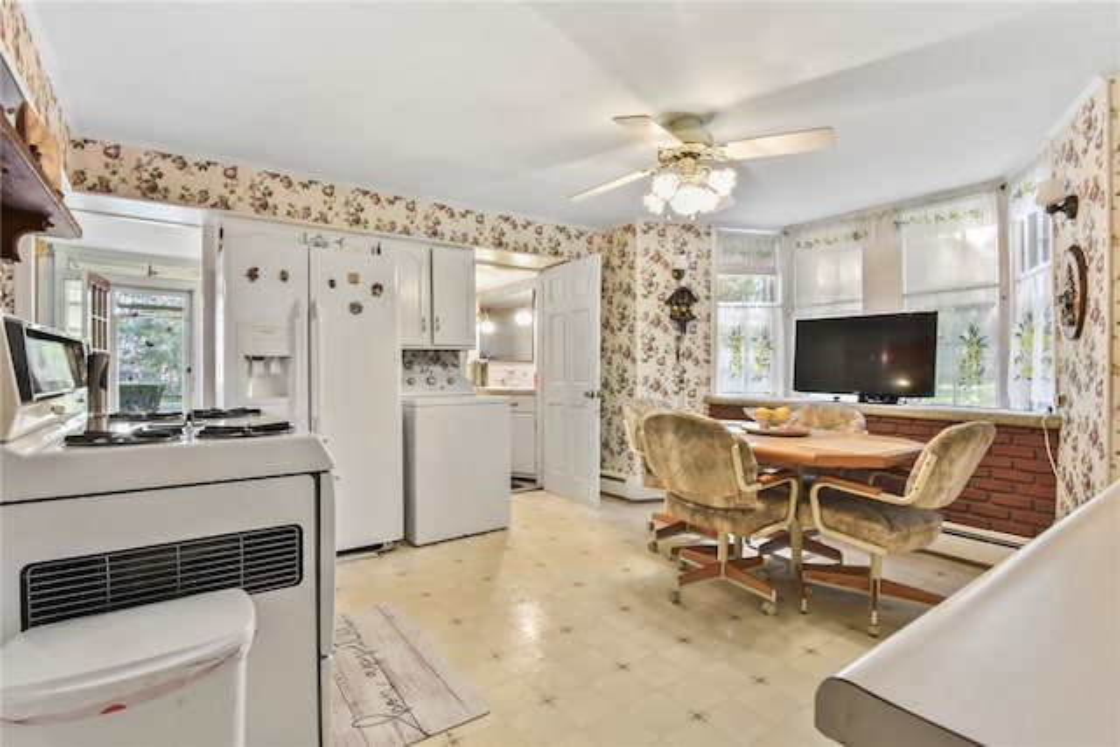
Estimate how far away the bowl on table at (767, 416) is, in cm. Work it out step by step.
Endpoints: (744, 413), (791, 412)
True span ≈ 27.1 cm
Span in the image = √((791 − 744)² + (413 − 412)²) = 47 px
Focal length ≈ 550 px
Depth = focal length × true span ÷ span in the image = 550 × 27.1 ÷ 47 = 317.1 cm
